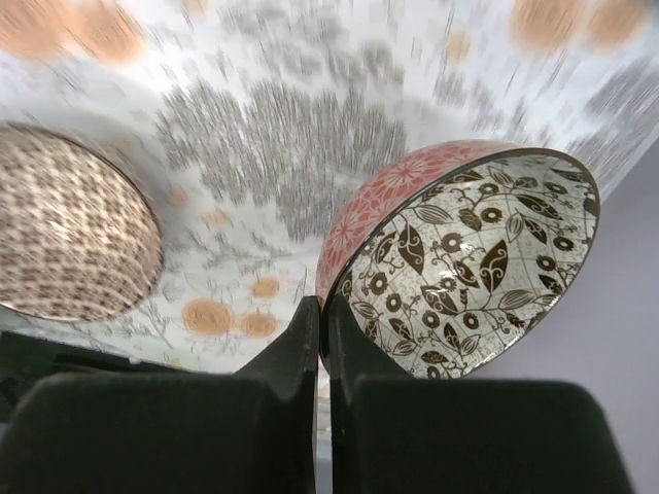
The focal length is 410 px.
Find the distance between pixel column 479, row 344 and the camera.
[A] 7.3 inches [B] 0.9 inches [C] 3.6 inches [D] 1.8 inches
[A]
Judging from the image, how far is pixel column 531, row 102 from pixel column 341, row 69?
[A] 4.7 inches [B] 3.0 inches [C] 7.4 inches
[A]
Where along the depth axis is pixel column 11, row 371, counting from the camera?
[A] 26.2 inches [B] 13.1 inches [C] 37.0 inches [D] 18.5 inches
[B]
